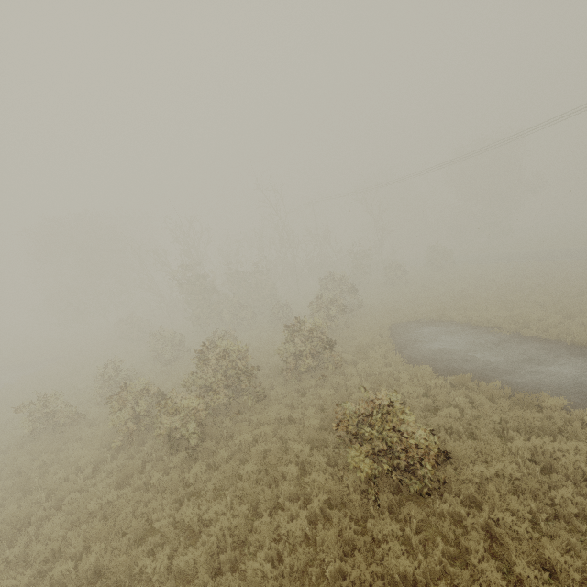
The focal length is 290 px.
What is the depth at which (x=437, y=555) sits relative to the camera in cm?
533

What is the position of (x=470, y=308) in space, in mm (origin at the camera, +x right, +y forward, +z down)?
(11552, 19203, 990)

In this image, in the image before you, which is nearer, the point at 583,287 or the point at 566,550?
the point at 566,550

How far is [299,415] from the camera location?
10461 mm

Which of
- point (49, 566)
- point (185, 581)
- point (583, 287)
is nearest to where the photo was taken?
point (185, 581)

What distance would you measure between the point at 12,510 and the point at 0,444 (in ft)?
20.2

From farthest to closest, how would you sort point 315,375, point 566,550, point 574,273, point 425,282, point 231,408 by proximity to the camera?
1. point 425,282
2. point 574,273
3. point 315,375
4. point 231,408
5. point 566,550

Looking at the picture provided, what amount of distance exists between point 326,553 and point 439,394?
645 cm

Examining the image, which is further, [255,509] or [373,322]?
[373,322]

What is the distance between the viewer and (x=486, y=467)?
701 centimetres

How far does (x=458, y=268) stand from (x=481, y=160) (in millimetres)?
20918

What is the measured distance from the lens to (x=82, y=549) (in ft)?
23.0

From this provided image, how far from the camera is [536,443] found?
7.10 meters

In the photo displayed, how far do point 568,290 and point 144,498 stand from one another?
2429 cm

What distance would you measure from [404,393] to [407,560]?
5.75 metres

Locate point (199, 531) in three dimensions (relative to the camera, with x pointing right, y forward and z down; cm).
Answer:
(-229, 714, 579)

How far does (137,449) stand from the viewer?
10.4 m

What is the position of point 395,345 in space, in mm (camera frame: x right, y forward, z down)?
(5597, 16062, 2836)

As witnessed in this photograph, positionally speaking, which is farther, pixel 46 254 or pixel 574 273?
pixel 46 254

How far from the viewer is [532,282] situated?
21.7 m

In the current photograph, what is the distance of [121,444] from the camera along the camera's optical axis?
10.6m

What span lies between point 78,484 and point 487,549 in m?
11.2

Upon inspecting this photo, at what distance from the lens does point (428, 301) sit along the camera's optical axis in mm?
21312
